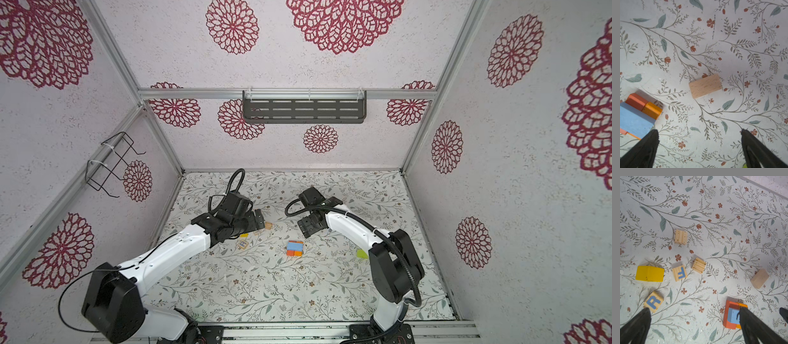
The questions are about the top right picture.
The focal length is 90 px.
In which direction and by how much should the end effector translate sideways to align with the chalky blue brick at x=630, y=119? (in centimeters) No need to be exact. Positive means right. -11
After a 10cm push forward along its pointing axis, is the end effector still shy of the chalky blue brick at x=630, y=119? no
